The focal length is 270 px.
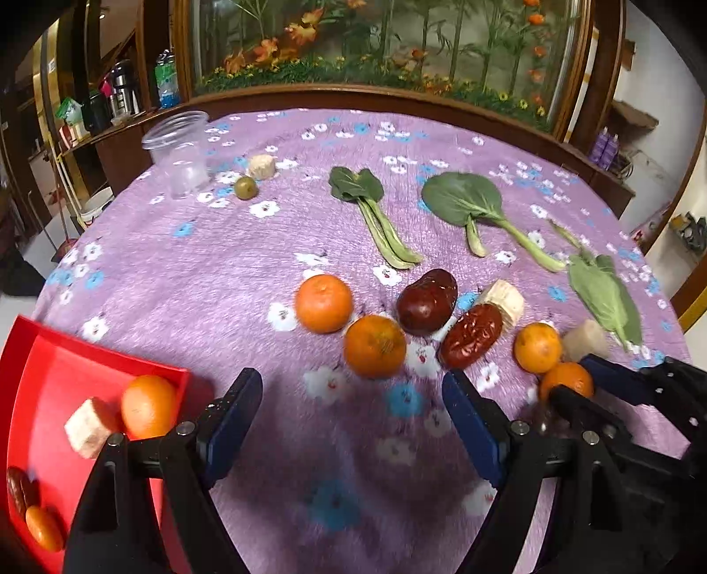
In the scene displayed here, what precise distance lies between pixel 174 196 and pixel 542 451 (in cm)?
36.4

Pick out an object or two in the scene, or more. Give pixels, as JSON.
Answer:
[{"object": "red tray", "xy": [53, 379]}]

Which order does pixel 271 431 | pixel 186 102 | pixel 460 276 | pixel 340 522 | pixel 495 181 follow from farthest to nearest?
pixel 186 102, pixel 495 181, pixel 460 276, pixel 271 431, pixel 340 522

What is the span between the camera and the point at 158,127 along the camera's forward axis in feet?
0.66

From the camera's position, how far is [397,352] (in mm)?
131

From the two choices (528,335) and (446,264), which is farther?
(446,264)

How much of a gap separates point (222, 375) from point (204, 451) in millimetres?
81

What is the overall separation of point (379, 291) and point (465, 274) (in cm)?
7.3

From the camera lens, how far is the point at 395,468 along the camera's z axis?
112 mm

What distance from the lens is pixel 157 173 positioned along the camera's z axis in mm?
281

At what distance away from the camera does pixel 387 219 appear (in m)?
0.22

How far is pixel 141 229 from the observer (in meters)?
0.21

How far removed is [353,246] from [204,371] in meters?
0.14

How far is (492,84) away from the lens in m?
0.83

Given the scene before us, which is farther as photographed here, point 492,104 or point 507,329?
point 492,104

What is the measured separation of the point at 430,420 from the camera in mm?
129

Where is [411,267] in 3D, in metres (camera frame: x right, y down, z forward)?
(0.043, -0.022, 0.196)

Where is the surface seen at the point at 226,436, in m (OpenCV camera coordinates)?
(-0.041, 0.045, 0.073)
